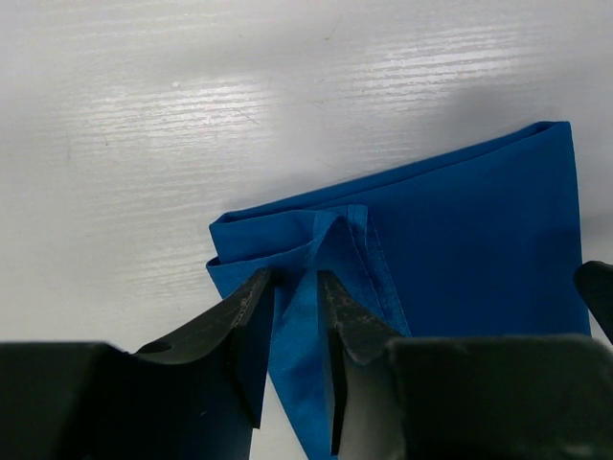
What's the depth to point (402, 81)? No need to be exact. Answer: 0.16 metres
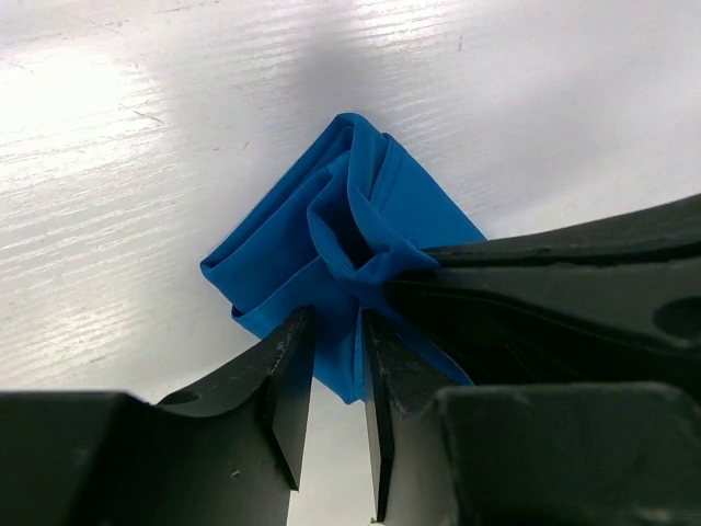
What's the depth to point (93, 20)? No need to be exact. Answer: 0.12 metres
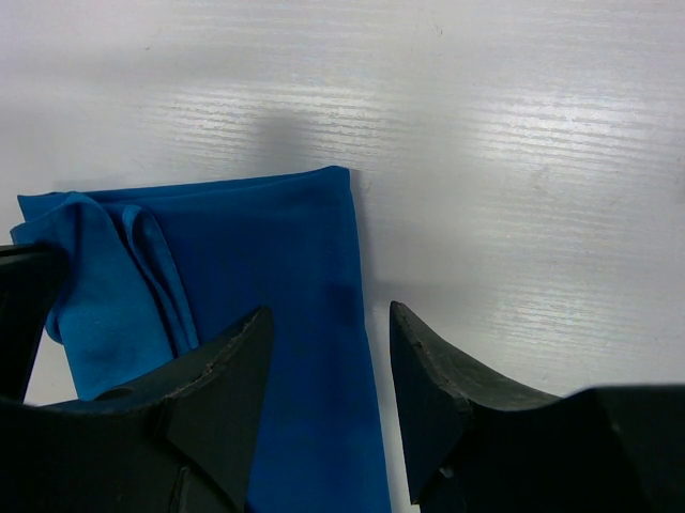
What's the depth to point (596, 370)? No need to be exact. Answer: 0.18 metres
